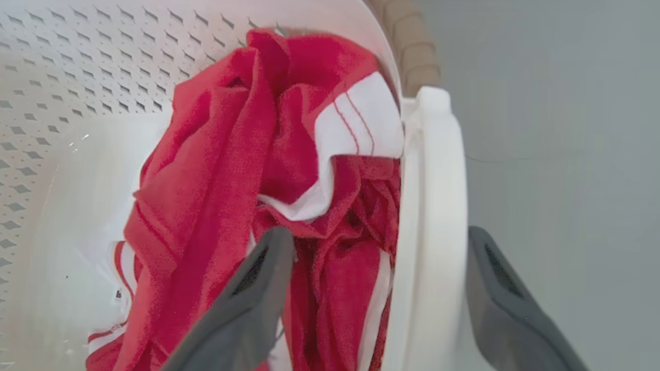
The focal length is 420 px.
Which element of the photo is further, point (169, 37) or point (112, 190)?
point (112, 190)

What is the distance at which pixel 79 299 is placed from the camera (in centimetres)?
25.7

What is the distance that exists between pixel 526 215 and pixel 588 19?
0.418 ft

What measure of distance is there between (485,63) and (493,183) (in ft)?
0.246

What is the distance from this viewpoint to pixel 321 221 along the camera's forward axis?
138 millimetres

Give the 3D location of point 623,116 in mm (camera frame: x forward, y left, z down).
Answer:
(227, -172, -40)

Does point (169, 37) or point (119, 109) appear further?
point (119, 109)

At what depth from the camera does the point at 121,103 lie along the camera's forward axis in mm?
258

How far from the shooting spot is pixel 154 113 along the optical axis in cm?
25.6

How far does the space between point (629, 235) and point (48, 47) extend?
13.08 inches

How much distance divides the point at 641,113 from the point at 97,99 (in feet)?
1.056

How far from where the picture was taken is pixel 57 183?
0.273 m

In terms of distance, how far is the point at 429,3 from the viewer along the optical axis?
0.261 m

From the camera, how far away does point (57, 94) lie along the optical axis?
0.252 m

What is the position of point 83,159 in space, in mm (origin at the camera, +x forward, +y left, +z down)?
(273, 154, -16)

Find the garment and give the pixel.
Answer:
(206, 202)

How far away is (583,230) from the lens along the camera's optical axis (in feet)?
0.742
